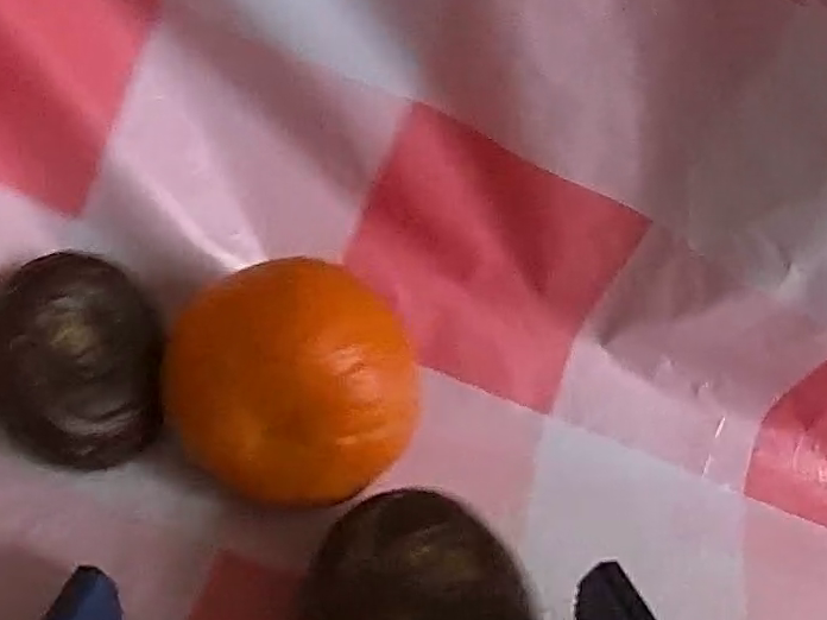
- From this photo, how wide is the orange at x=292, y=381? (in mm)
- Approximately 46 millimetres.
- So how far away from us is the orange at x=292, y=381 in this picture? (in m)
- I'd say 0.123 metres.
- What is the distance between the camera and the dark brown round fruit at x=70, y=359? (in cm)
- Roughly 12.7 centimetres.
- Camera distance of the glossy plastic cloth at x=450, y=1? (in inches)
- I'd estimate 4.9 inches.
